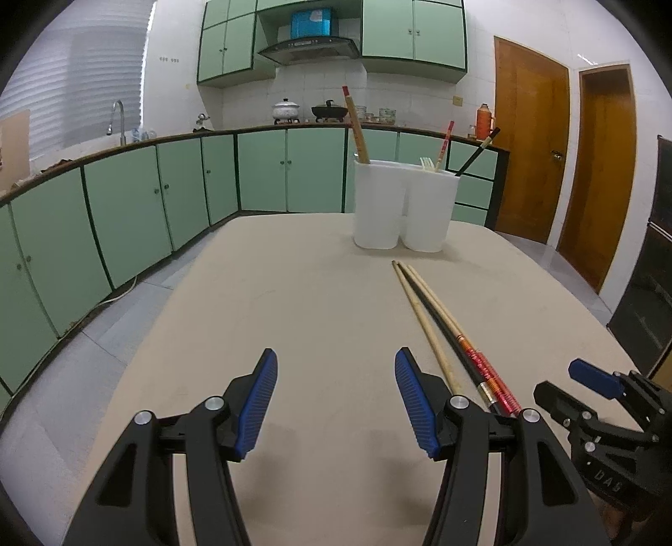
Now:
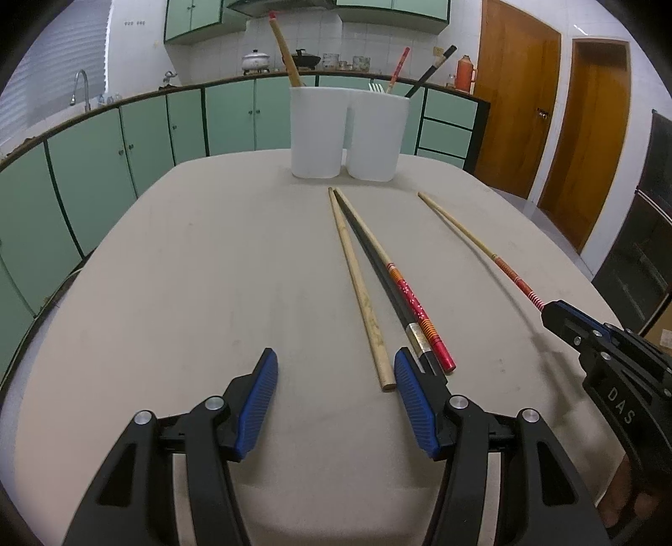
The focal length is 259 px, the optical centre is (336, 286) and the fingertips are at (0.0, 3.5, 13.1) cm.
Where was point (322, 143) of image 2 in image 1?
[383, 216]
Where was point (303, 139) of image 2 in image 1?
[367, 212]
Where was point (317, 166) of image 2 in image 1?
[378, 237]
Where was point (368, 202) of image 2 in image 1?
[428, 275]
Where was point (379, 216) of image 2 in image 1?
[440, 290]
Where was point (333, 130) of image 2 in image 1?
[393, 206]
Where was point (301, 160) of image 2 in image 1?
[364, 232]
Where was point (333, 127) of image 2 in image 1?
[394, 203]
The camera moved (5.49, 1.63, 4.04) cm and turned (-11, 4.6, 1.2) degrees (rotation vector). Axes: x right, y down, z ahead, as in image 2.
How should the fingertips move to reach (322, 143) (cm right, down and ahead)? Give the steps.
Match in image 1: (383, 216)
Lens distortion: too large to triangulate
Depth by eye ≈ 28.5 cm
Right of the camera ≈ -1.7 cm
Down from the camera ≈ -17.7 cm
Offset = (right, down, depth) - fingertips = (-1.7, -17.7, 28.5) - (0.0, 3.5, 13.1) = (-1.7, -21.2, 15.4) cm
Between the fingers? no
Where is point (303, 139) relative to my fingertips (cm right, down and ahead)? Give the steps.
Match in image 1: (367, 212)
Lens distortion: too large to triangulate
Depth by eye ≈ 28.1 cm
Right of the camera ≈ -4.1 cm
Down from the camera ≈ -18.1 cm
Offset = (right, down, depth) - fingertips = (-4.1, -18.1, 28.1) - (0.0, 3.5, 13.1) = (-4.1, -21.6, 15.0) cm
Between the fingers? no
